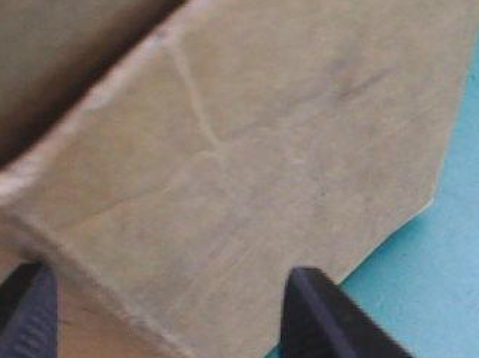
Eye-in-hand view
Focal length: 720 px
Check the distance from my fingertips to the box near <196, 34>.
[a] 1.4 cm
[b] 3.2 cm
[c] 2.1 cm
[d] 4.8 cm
d
